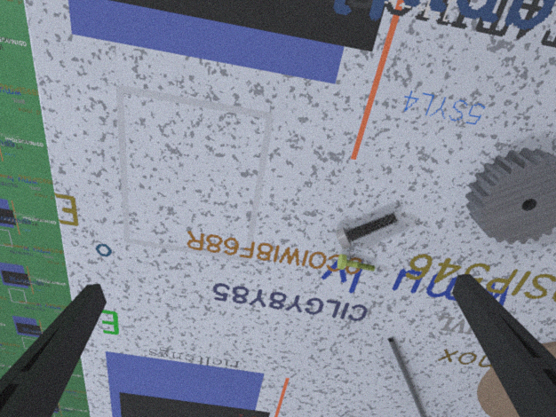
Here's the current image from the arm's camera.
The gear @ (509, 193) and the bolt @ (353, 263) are 9.2 cm apart.
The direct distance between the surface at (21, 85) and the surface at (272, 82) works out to 115.9 cm.
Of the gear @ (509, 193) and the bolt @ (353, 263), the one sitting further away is the bolt.
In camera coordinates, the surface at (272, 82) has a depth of 17.6 cm.
